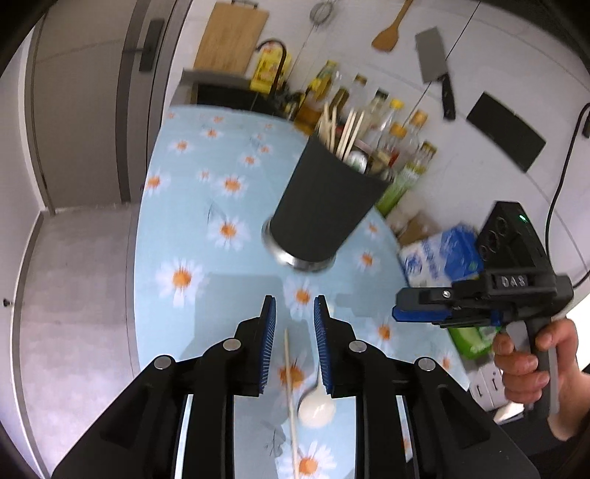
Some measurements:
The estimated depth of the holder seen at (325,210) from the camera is 9 inches.
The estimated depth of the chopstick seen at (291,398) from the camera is 8 inches.
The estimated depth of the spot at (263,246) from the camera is 12 inches.
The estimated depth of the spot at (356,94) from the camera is 20 inches.
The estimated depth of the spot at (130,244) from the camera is 42 inches.
